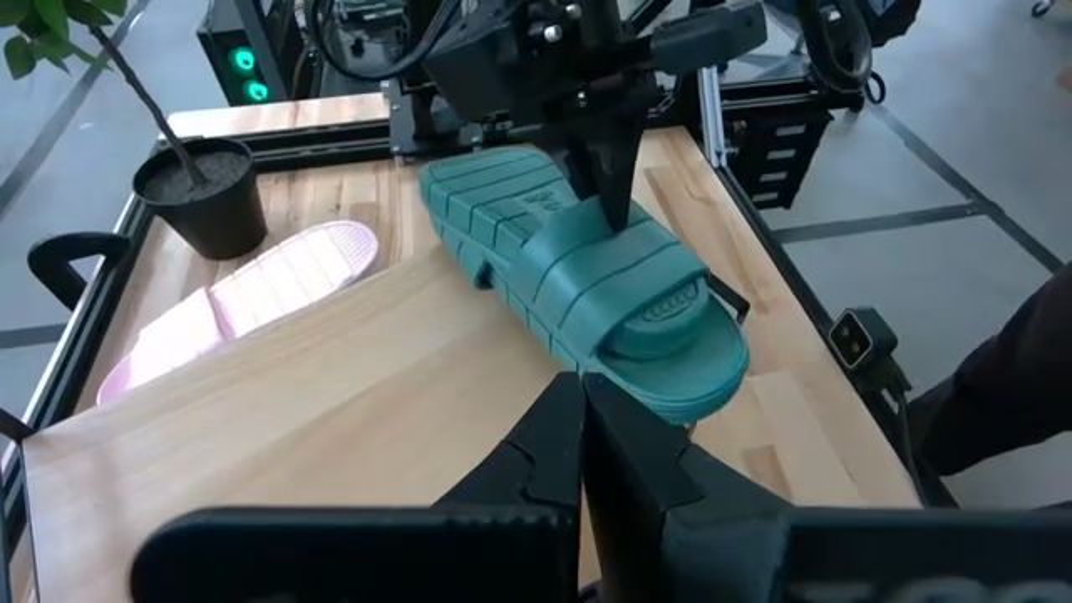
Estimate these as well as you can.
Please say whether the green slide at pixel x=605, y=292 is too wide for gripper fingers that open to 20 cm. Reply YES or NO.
NO
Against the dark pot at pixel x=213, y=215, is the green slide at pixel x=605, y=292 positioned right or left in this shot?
Right
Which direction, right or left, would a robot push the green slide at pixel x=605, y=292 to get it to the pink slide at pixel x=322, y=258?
Left
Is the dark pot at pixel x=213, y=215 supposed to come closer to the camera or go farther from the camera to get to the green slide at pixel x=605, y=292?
Closer
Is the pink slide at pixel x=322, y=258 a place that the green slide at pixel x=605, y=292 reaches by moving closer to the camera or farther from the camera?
Farther
